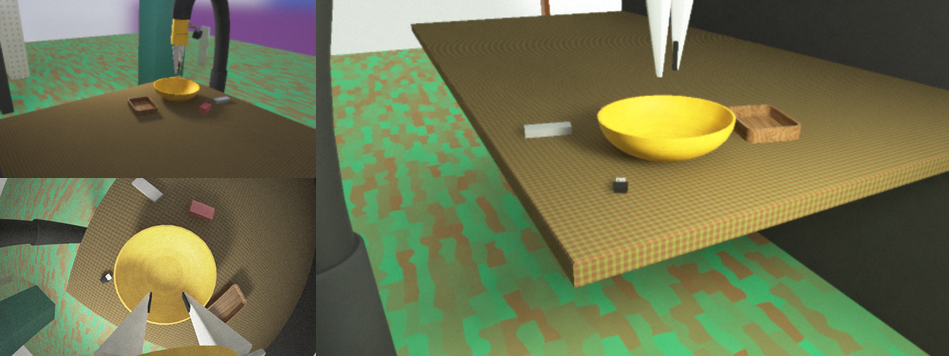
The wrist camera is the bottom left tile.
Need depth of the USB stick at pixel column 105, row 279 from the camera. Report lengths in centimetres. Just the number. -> 25.8
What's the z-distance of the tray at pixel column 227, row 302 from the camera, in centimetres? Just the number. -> 27.1
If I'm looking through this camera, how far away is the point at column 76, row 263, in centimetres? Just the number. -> 26.2
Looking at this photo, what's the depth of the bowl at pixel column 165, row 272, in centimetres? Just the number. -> 25.7
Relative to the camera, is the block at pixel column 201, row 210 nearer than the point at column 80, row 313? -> yep
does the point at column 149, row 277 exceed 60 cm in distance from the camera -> nope
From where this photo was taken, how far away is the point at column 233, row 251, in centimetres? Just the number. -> 25.0
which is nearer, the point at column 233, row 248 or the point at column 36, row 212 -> point at column 233, row 248
